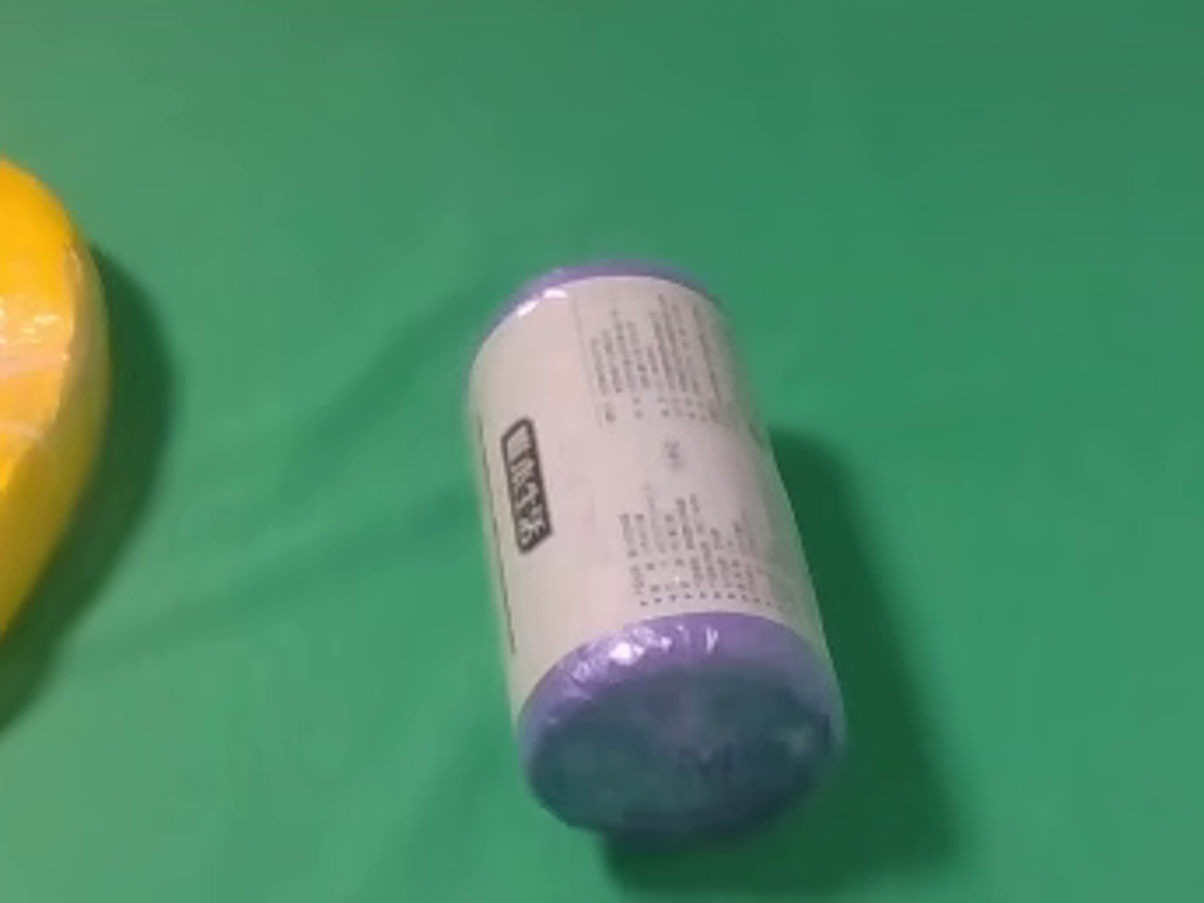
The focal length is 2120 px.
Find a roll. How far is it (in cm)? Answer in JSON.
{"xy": [677, 705], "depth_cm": 39.1}
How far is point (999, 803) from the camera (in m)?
0.432
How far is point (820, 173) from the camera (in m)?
0.591
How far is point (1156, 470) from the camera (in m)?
0.505
